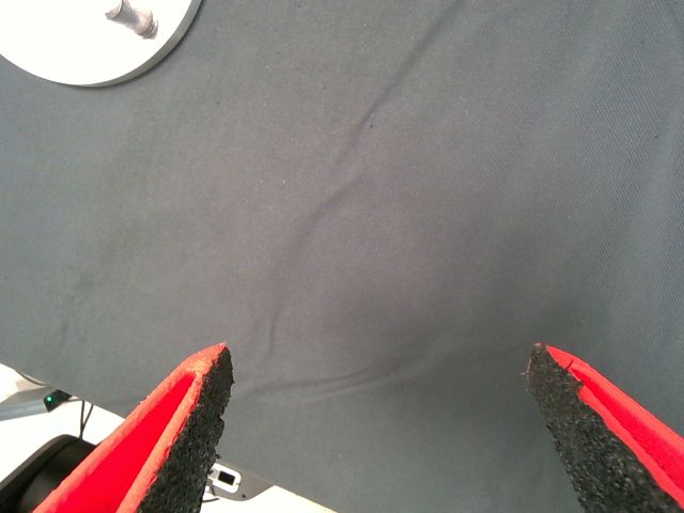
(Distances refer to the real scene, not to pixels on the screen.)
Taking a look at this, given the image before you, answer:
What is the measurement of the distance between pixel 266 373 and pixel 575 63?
20.8 cm

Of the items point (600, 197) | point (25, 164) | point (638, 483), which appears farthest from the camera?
point (25, 164)

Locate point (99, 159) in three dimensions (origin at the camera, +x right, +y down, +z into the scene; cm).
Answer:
(-12.4, -5.3, 20.7)

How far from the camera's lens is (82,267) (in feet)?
0.729

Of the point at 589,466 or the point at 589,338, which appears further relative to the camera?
the point at 589,338

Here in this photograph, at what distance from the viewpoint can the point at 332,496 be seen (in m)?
0.236

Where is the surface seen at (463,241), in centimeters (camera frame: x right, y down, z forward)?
(5.6, -1.1, 19.5)

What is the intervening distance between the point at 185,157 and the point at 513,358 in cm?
19.0

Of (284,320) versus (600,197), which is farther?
(284,320)

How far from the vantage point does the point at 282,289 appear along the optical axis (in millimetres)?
212

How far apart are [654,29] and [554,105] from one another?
0.046 m

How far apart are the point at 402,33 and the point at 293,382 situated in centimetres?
17.8

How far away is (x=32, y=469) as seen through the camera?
0.449 m

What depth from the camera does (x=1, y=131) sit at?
8.28 inches

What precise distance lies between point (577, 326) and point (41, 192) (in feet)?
0.923

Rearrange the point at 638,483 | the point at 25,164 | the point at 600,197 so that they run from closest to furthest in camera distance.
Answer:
the point at 638,483
the point at 600,197
the point at 25,164

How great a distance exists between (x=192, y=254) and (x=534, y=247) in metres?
0.169

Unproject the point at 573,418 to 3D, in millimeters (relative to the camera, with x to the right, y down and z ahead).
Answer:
(45, 30, 80)

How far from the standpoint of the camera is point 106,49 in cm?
18.7

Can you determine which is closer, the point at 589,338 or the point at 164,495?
the point at 164,495

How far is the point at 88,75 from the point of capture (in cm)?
19.1

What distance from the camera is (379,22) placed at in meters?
0.178

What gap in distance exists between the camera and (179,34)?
7.37 inches
